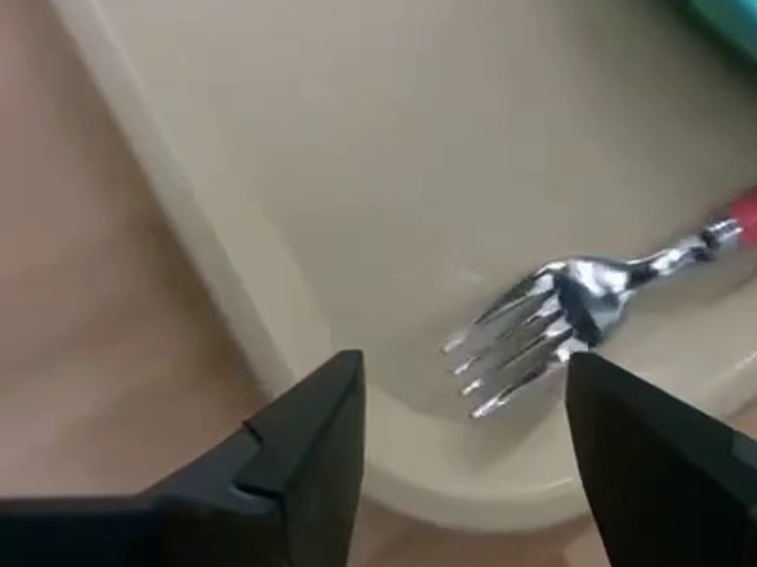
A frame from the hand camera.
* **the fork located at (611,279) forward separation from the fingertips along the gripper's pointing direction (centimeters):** 7.2
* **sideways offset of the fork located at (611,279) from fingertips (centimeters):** right 4.4
